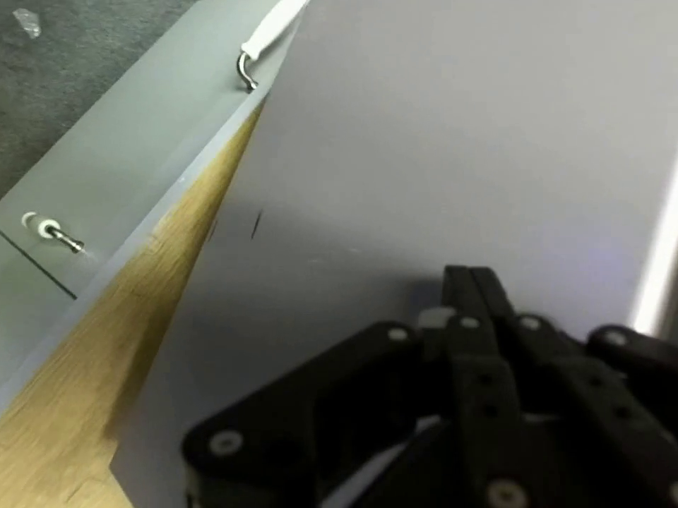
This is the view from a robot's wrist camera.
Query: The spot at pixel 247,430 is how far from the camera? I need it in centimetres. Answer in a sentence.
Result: The spot at pixel 247,430 sits 9.2 centimetres from the camera.
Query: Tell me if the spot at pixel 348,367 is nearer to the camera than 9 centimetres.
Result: nope
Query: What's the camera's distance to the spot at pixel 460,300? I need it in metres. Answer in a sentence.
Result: The range from the camera to the spot at pixel 460,300 is 0.140 metres.
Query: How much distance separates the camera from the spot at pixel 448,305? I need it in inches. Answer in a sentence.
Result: Seen from the camera, the spot at pixel 448,305 lies at a depth of 5.8 inches.
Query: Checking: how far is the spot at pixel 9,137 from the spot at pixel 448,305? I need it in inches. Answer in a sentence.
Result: The distance separating the spot at pixel 9,137 and the spot at pixel 448,305 is roughly 44.5 inches.
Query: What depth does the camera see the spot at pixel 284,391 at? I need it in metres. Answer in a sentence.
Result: The spot at pixel 284,391 is at a depth of 0.102 metres.
